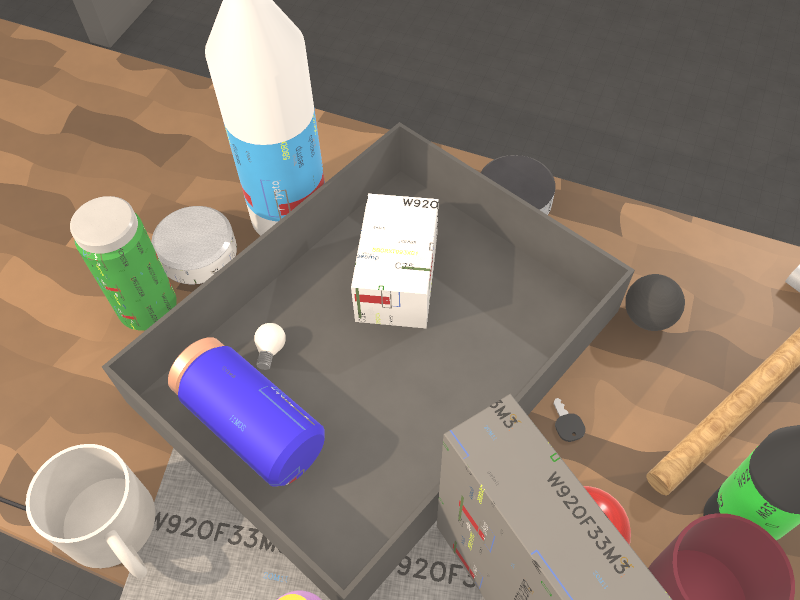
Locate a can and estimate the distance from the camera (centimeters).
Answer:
(194, 244), 83.1 centimeters

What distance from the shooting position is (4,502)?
71.7 cm

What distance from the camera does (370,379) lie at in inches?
30.59

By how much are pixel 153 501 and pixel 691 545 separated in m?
0.472

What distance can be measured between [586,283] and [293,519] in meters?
0.373

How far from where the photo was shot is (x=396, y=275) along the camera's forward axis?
30.10 inches

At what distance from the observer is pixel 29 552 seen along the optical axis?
1338mm

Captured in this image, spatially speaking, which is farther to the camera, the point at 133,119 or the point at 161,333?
the point at 133,119

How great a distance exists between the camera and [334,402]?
30.09 inches

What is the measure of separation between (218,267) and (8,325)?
0.733ft

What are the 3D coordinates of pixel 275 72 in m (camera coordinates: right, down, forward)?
(-0.107, -0.195, 0.679)

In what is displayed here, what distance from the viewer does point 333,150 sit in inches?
37.32

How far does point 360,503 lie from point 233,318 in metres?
0.238

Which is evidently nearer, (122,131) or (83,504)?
(83,504)

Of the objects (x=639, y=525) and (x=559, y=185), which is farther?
(x=559, y=185)

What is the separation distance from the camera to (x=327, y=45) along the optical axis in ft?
6.629

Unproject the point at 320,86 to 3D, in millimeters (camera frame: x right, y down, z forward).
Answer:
(-194, -522, 1940)

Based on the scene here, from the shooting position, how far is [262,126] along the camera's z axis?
2.372 feet
